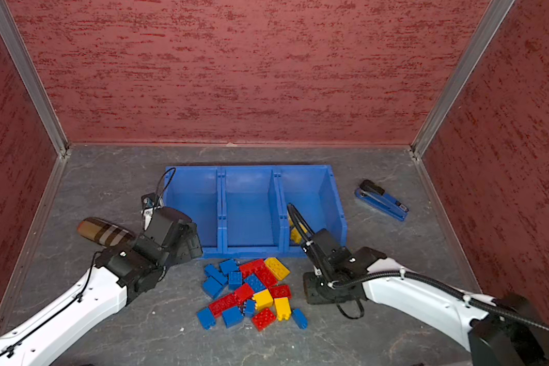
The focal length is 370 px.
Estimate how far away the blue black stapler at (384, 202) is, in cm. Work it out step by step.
Actual size ~ 16.0 cm
Edge pixels: (359, 186), (408, 218)
Apparent size = sqrt((408 - 359)**2 + (218 - 186)**2) = 59 px
Depth = focal length * actual size / apparent size = 370 * 16.0 / 59 = 100.3 cm
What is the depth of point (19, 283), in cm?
98.4
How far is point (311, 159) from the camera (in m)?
1.206
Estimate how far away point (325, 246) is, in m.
0.707
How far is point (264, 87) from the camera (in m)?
1.088
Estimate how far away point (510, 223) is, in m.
0.880
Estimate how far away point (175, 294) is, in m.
0.921
